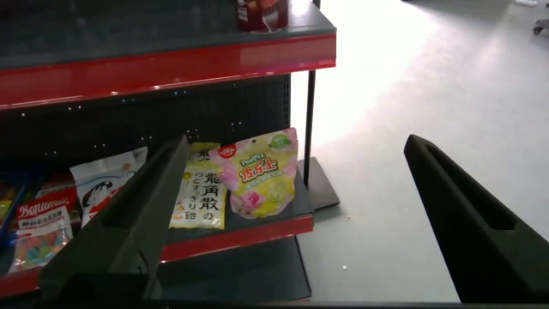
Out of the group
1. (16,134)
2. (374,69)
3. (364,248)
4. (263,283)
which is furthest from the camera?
(374,69)

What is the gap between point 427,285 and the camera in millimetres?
1139

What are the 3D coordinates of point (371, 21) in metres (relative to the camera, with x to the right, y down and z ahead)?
(0.879, -1.240, 2.611)

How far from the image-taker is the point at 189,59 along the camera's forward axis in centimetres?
32.2

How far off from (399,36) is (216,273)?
94.31 inches

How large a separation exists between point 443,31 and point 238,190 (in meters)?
2.737

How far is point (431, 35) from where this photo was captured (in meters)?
2.447

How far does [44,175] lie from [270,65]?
743 millimetres

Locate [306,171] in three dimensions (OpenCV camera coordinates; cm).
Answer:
(14.0, 6.7, 127.7)

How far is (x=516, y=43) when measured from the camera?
7.804 ft

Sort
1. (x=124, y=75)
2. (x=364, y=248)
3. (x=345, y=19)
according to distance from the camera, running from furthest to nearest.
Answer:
(x=345, y=19)
(x=364, y=248)
(x=124, y=75)

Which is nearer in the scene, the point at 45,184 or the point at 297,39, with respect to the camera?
the point at 297,39

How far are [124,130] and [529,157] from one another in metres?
2.009

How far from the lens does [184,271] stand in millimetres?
966

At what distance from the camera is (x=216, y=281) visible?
3.119 feet

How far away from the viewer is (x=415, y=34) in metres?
2.455

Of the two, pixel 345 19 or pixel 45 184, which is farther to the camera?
pixel 345 19

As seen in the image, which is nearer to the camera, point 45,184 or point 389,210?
point 45,184

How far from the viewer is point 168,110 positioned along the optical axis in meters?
0.751

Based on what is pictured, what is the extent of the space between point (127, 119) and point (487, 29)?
3.064 meters

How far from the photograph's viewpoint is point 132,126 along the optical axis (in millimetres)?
757

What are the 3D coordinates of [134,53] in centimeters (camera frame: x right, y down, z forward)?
(-15.6, -11.3, 31.1)

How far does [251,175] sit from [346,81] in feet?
5.352
